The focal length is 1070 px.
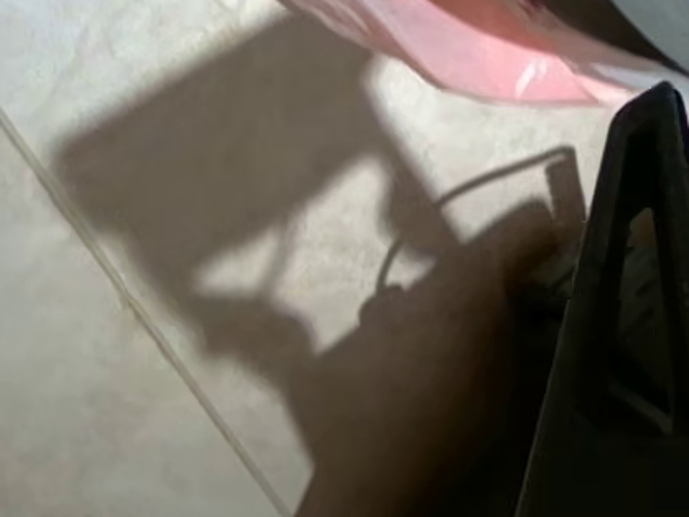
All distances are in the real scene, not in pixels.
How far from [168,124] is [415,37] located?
28.6cm

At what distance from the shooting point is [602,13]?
152 millimetres

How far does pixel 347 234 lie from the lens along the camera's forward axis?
537 millimetres

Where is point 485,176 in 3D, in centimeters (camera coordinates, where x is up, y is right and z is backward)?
(4.3, 7.5, -56.8)

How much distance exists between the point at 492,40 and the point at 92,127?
11.06 inches

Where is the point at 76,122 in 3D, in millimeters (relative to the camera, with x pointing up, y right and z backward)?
(53, -100, -444)

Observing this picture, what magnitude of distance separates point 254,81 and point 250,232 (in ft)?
0.236

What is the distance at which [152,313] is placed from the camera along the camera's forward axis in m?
0.500

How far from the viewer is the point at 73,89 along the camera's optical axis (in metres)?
0.438

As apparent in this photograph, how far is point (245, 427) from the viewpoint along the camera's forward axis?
557 mm

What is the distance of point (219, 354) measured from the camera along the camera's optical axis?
0.529m

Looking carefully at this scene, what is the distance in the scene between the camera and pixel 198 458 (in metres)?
0.549

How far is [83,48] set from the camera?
0.431 m

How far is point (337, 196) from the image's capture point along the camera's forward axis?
523mm

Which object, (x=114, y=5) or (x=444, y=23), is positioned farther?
(x=114, y=5)

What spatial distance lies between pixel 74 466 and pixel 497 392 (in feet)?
0.803

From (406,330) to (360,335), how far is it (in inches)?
1.15

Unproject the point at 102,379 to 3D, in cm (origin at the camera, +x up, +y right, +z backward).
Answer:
(-5.1, -10.0, -50.2)
